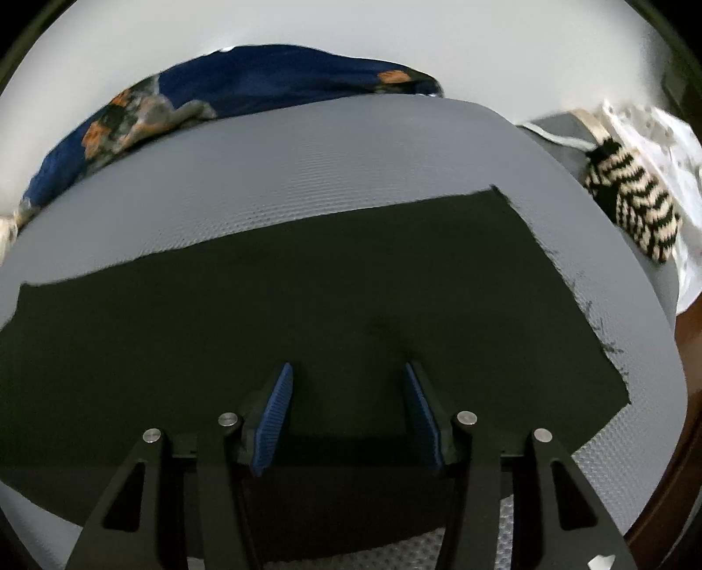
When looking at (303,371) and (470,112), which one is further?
(470,112)

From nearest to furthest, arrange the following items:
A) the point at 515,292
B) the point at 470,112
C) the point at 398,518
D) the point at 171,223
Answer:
the point at 398,518 → the point at 515,292 → the point at 171,223 → the point at 470,112

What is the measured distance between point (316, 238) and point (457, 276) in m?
0.091

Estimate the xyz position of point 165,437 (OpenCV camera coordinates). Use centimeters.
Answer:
(-5.8, 4.5, 6.2)

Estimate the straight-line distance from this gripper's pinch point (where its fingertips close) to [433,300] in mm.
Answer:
59

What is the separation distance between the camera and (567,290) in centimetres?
14.9

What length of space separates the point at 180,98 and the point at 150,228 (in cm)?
26.2

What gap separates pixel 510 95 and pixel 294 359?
2.239ft

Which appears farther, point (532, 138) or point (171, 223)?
point (532, 138)

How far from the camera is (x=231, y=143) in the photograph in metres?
0.266

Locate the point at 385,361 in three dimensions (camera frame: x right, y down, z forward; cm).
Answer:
(1.7, 3.1, 12.7)

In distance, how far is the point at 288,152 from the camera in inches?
9.48

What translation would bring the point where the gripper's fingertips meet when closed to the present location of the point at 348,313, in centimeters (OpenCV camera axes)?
(-0.1, -2.8, 1.1)

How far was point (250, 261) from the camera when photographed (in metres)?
0.160

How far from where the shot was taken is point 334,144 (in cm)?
24.8

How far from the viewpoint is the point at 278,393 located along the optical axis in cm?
9.5

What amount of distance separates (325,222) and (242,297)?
0.246 feet

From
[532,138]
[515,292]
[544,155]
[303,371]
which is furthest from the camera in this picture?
[532,138]

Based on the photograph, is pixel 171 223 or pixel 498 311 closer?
pixel 498 311

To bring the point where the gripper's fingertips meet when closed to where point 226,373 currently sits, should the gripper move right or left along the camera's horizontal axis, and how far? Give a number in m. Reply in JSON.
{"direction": "left", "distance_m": 0.063}

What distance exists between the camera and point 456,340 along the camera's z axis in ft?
0.428

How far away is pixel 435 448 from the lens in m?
0.067

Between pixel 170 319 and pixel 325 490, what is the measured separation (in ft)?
0.424

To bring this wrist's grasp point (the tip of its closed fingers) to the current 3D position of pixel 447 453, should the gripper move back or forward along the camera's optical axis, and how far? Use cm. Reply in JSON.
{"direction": "back", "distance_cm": 6.5}

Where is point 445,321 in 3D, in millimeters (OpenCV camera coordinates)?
(51, 13, 137)

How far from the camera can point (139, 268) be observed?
6.41 inches

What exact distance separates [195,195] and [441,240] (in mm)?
217
